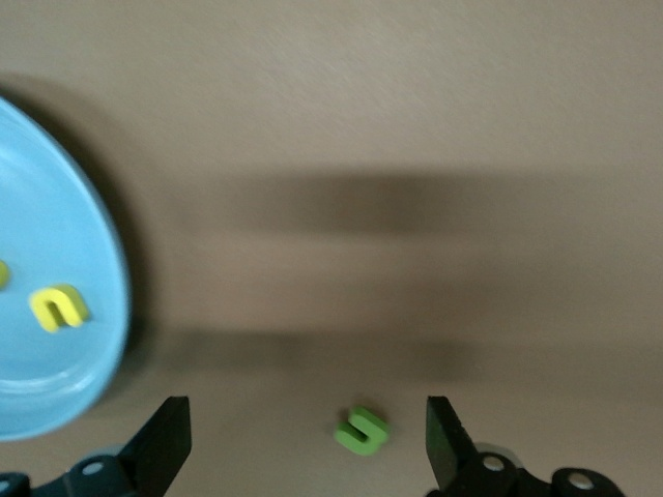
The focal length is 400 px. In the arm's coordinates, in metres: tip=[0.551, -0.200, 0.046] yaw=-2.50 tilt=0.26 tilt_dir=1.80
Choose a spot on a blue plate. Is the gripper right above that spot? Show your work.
Blue plate: at (58, 237)
Spot straight below the gripper: (325, 337)
Gap right in the image ≈ -0.137 m
Gap up in the image ≈ 0.056 m
Image right, in the arm's axes = (cos(yaw), sin(yaw)) = (cos(-2.50), sin(-2.50)) = (-0.801, -0.598)
Image up, in the arm's axes = (-sin(yaw), cos(yaw)) = (0.598, -0.801)
Move = gap right × image right + gap up × image up = -0.137 × (-0.801, -0.598) + 0.056 × (0.598, -0.801) = (0.143, 0.037) m
Goal = tip + move = (0.551, -0.200) + (0.143, 0.037) = (0.694, -0.163) m
Length of the move = √(0.143² + 0.037²) = 0.148 m
Lined up (within 0.02 m)? 0.148 ≥ 0.02, so no
